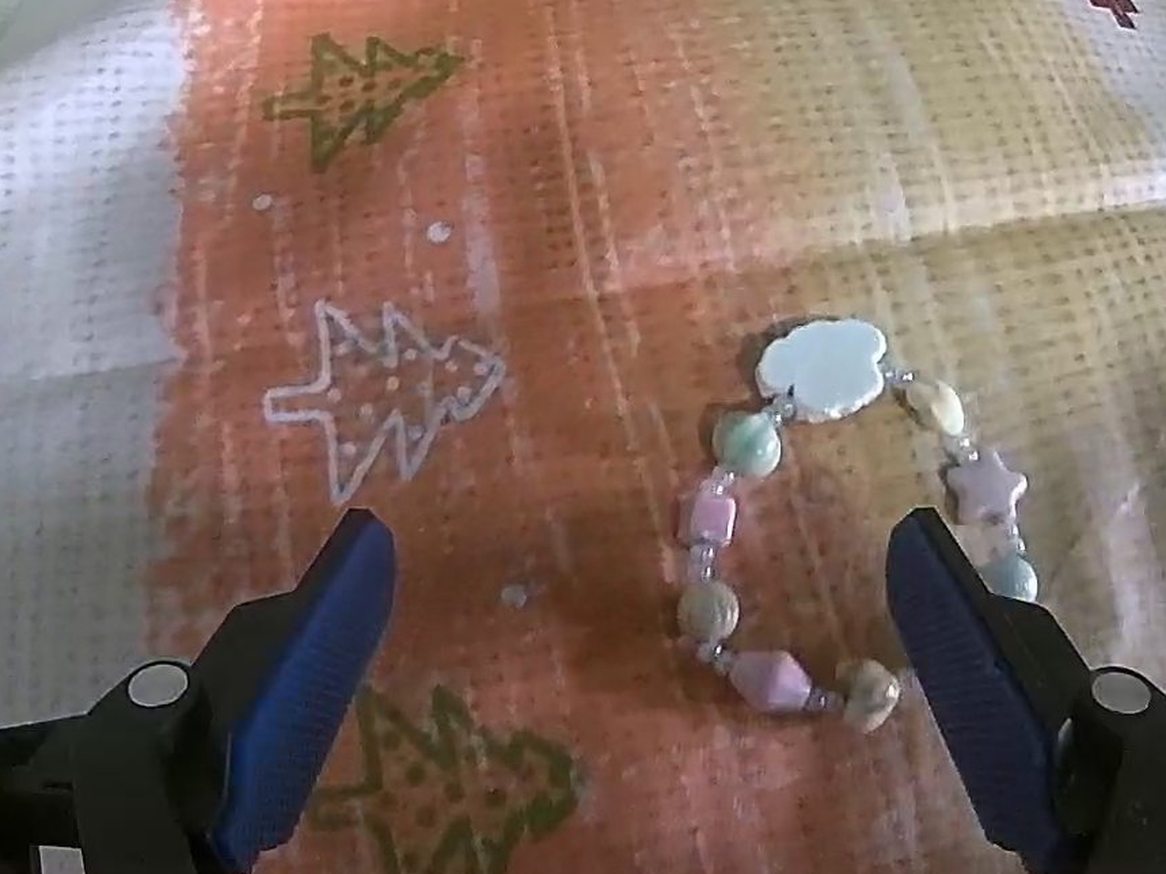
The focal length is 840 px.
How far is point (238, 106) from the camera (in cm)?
15.7
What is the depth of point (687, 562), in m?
0.13
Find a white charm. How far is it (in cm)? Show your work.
Position in the image: (824, 364)
Opposite edges: (821, 320), (821, 421)
Span in pixels = 421 - 320 = 101 px
Real span ≈ 1.8 cm
Depth = focal length × real span / span in pixels = 840 × 1.8 / 101 = 15.0 cm
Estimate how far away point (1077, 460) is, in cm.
13.7
